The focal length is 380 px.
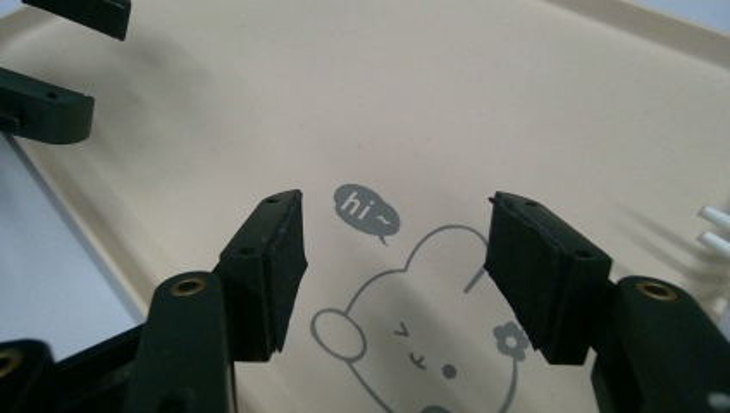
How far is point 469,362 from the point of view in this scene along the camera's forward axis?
0.404 feet

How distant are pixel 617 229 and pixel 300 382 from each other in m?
0.130

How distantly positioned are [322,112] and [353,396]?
0.129 meters

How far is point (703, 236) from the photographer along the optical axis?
0.138 metres

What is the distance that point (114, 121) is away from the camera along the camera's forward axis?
0.195 metres

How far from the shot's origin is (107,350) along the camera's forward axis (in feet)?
0.203

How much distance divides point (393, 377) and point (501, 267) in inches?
2.21

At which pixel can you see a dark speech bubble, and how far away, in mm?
(365, 209), 157 mm

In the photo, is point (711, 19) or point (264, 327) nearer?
point (264, 327)

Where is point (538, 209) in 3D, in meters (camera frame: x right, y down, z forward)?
(0.042, 0.001, 0.090)

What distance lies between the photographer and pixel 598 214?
0.483 ft

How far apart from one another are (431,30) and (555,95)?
0.080 meters

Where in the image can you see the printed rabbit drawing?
[422,343]

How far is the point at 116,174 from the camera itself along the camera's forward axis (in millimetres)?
177

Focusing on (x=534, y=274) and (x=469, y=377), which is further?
(x=469, y=377)

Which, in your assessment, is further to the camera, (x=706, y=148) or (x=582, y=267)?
(x=706, y=148)

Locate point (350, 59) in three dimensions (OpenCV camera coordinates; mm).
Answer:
(-8, -82, 207)

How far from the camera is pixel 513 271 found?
0.290ft

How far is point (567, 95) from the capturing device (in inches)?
7.13
